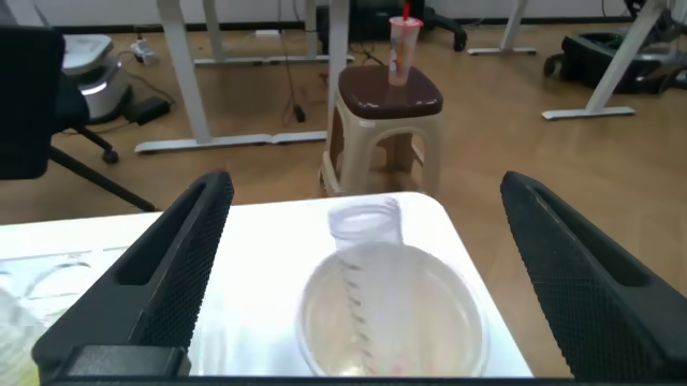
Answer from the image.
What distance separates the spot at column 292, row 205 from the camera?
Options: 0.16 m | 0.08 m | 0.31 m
0.31 m
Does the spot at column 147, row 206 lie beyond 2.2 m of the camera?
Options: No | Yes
No
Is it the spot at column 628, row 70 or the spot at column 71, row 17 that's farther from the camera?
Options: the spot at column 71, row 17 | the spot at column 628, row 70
the spot at column 71, row 17
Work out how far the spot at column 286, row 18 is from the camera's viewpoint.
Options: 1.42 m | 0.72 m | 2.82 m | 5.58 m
2.82 m
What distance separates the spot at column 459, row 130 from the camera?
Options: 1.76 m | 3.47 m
1.76 m
